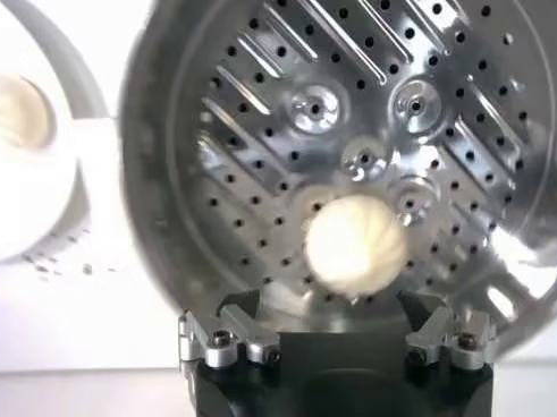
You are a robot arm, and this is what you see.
The point at (528, 289) has a depth from the camera of 24 cm.
The distance between the camera and the point at (509, 384) comes out to 46 cm.
As for the point at (18, 300) and the point at (381, 260), the farther away is the point at (18, 300).
The estimated depth of the point at (415, 110) from the camera is 26 cm.
